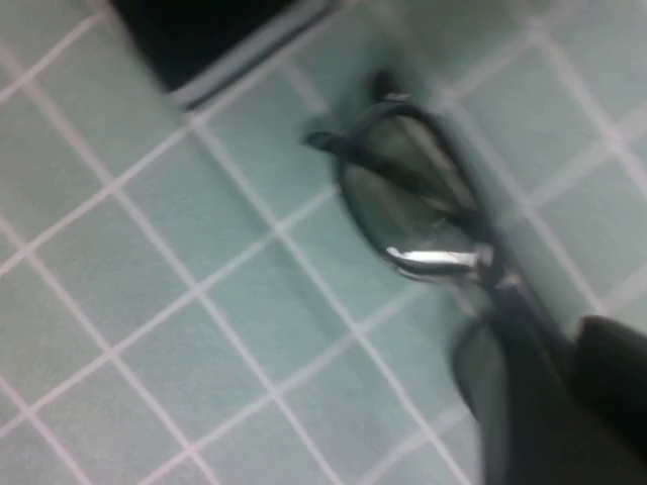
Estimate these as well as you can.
Guess how far the spot at pixel <258, 208> is from the lens.

About 229 millimetres.

please estimate depth for the case at <212, 41>

About 211 millimetres.

Find the distance between the case at <212, 41> and the spot at pixel <482, 270>.

About 128 millimetres.

The spot at pixel <440, 345> is how far from the camera?

About 236 millimetres.

What's the range from the camera to the spot at pixel <461, 301>?

About 235 millimetres.

